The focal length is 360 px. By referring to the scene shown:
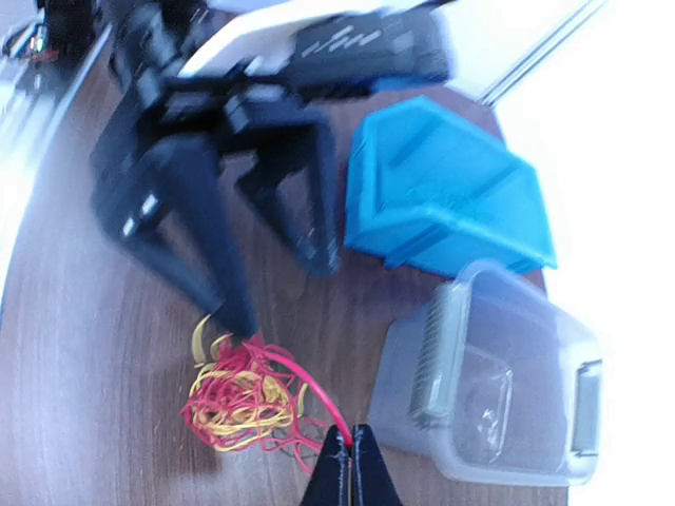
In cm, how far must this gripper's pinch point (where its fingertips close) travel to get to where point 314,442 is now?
23.0

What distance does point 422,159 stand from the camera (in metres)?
0.43

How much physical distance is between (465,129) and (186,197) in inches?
13.93

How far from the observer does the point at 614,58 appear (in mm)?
446

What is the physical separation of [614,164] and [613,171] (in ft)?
0.04

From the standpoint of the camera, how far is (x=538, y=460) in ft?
1.03

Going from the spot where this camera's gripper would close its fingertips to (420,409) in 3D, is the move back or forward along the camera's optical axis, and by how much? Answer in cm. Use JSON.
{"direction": "forward", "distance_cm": 11.3}

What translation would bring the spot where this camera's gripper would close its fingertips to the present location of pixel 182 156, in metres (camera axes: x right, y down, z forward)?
(-0.052, -0.084, 0.011)

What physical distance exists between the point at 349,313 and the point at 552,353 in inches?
9.71

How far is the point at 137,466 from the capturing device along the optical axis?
0.705ft

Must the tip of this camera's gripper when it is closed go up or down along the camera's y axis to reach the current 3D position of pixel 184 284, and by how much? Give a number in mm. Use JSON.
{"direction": "up", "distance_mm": 41}

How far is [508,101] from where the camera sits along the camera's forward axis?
2.257 feet

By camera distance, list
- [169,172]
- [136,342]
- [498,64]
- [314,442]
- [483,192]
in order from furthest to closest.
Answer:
[498,64]
[483,192]
[314,442]
[136,342]
[169,172]

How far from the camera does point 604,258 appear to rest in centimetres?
46.9

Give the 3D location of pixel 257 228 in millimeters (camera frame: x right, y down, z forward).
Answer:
(-83, -22, 344)

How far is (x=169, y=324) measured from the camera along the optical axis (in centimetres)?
27.3

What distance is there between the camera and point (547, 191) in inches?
23.15

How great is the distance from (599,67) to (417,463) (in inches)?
27.43

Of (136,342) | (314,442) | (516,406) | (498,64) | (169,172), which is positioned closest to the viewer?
(169,172)

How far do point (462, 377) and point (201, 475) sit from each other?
11.62 inches

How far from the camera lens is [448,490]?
1.056ft

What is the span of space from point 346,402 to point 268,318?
0.11 meters

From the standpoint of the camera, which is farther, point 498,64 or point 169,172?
point 498,64

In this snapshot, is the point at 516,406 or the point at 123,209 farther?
the point at 516,406

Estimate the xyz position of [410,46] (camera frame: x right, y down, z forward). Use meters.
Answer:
(0.020, -0.058, 0.090)

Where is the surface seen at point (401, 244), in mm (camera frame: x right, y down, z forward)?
(59, -7, 360)

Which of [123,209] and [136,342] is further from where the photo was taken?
[136,342]
